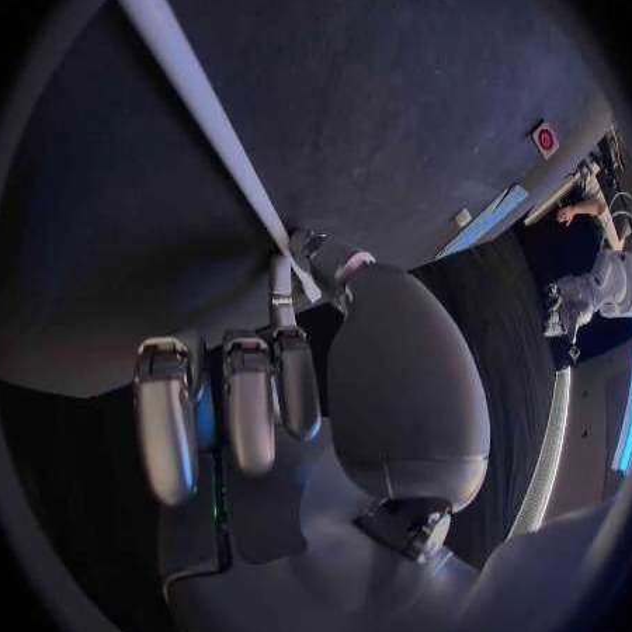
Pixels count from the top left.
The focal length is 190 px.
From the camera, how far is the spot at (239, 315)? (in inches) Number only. 7.6
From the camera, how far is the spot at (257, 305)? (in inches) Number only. 7.6
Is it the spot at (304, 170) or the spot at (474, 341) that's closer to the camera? spot at (304, 170)
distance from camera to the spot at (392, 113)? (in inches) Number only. 2.5
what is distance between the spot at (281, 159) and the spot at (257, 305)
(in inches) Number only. 5.5
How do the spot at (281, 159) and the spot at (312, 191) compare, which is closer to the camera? spot at (281, 159)
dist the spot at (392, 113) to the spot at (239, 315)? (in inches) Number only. 7.5
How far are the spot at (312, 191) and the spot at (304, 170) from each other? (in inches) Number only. 0.6
